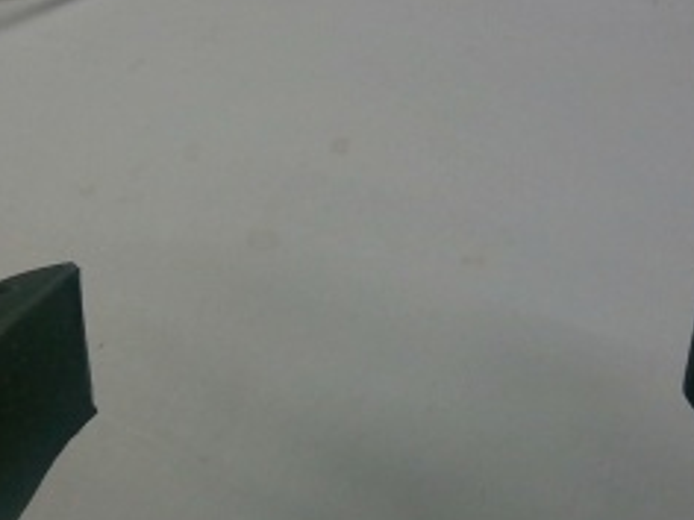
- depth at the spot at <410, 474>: 140 millimetres
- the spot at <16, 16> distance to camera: 261 millimetres
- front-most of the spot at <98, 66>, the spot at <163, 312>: the spot at <163, 312>
